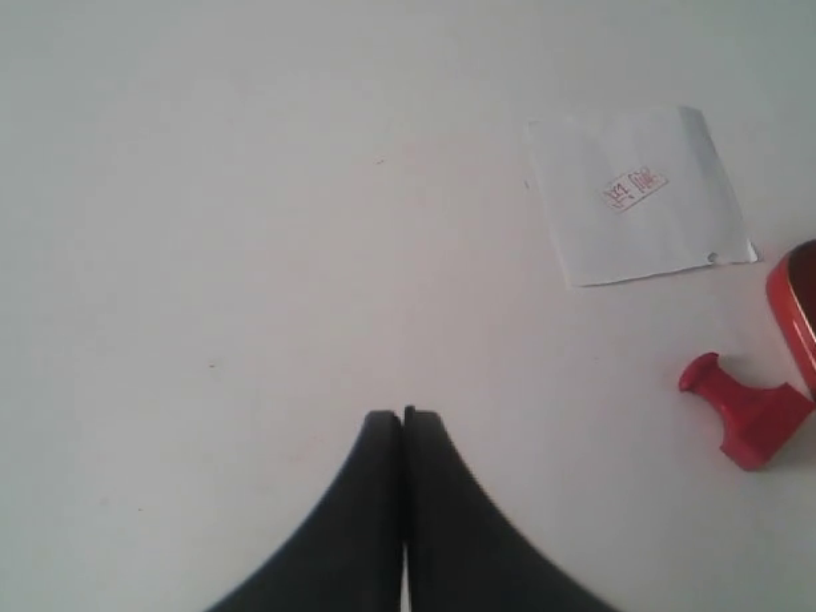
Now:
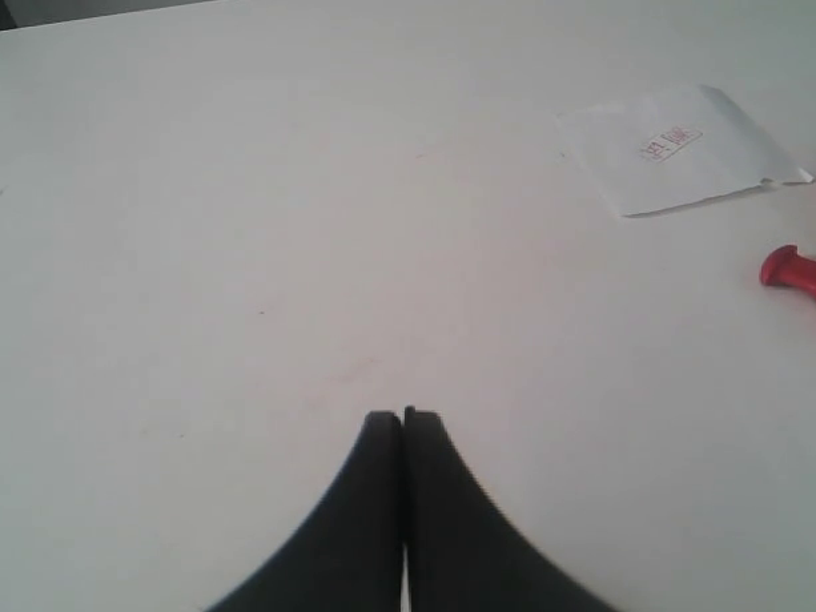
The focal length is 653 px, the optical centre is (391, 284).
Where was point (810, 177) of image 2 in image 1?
[754, 256]
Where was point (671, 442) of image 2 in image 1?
[574, 557]
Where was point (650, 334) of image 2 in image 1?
[575, 438]
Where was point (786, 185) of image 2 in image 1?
[731, 265]
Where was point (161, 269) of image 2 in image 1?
[119, 304]
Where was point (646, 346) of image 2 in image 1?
[570, 451]
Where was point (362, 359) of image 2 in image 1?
[319, 443]
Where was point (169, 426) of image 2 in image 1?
[142, 504]
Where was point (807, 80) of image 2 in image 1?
[786, 111]
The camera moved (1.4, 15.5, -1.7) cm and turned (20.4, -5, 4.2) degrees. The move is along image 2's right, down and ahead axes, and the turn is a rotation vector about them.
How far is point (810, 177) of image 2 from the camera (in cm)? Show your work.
Match in image 1: (754, 256)
Lens distortion: small
Corrected for the turn = (754, 256) rotated by (-20.4, 5, -4.2) degrees = (857, 468)
Disparity in y = 468 - 177 = 291 px
Pixels from centre = 468 - 284 = 184 px
Depth = (focal length * move down - pixels from centre * move ahead) / disparity = (653 * 15.5 - 184 * (-1.7)) / 291 = (10121.5 - (-312.8)) / 291 = 10434.3 / 291 = 35.9 cm
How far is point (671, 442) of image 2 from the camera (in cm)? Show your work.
Match in image 1: (574, 557)
Lens distortion: small
Corrected for the turn = (574, 557) rotated by (-20.4, 5, -4.2) degrees = (732, 890)
Disparity in y = 890 - 442 = 448 px
Pixels from centre = 890 - 284 = 606 px
Depth = (focal length * move down - pixels from centre * move ahead) / disparity = (653 * 15.5 - 606 * (-1.7)) / 448 = (10121.5 - (-1030.2)) / 448 = 11151.7 / 448 = 24.9 cm
